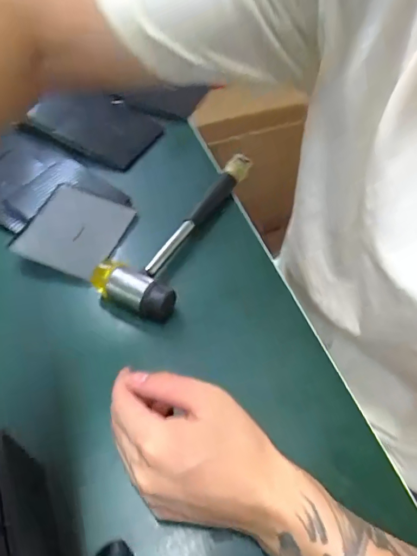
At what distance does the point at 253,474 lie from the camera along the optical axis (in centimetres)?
26.0

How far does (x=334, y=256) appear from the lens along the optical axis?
0.394 m

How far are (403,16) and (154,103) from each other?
370 millimetres

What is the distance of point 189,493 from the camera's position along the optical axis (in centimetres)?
26.5

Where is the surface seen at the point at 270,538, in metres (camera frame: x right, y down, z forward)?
(0.039, 0.162, 0.266)

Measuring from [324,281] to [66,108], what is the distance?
1.118 ft

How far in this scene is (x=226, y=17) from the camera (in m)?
0.273

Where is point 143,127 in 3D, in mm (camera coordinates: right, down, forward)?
(-88, -205, 582)

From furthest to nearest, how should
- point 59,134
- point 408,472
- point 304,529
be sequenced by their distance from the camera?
point 59,134 > point 408,472 > point 304,529

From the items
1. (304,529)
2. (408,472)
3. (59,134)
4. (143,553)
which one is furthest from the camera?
(59,134)

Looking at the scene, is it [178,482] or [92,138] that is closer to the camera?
[178,482]

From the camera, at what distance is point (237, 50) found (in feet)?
0.945

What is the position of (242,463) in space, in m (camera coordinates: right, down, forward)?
(0.021, 0.114, 0.262)

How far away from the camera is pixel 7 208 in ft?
1.594

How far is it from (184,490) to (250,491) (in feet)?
0.134

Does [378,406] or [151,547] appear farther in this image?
[378,406]

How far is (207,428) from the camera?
276 millimetres

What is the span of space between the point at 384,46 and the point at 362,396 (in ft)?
1.217

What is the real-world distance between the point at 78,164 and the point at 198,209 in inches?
6.43

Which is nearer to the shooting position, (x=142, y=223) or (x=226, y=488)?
(x=226, y=488)

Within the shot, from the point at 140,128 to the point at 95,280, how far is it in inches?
10.61

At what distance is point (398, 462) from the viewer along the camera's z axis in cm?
47.4

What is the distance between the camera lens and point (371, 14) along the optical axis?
247 mm
